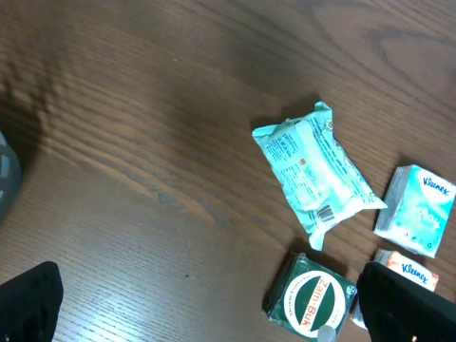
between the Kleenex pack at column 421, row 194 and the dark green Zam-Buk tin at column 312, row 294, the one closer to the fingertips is the dark green Zam-Buk tin.
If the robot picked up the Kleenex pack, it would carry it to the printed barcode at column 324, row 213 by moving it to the left in the frame.
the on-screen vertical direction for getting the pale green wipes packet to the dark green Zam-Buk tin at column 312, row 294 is down
